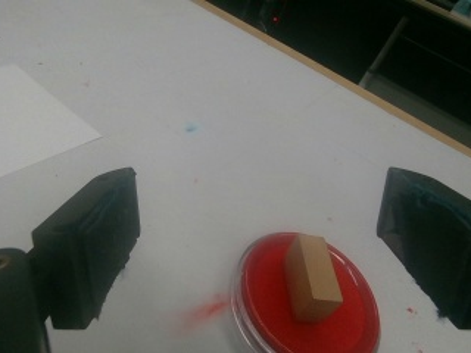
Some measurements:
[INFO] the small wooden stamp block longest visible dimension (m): 0.039
